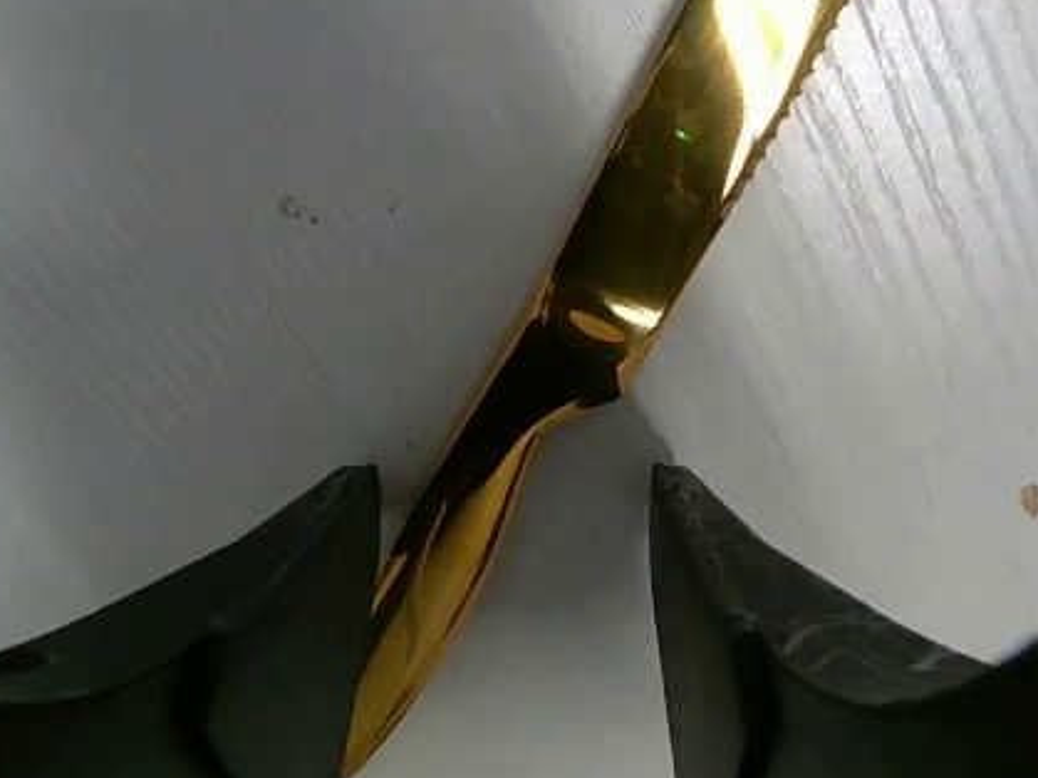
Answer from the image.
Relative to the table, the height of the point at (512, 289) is 0 millimetres.
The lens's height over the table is 128 millimetres.
